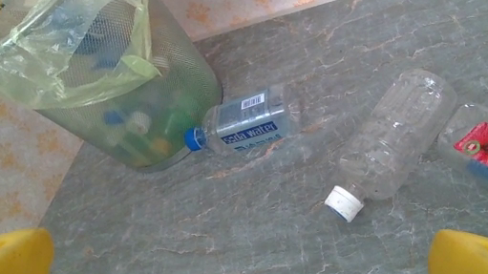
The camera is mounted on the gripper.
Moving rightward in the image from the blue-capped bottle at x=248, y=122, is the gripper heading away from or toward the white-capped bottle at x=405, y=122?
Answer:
toward
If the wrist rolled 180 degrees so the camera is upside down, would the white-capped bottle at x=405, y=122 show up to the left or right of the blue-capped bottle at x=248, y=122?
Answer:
left
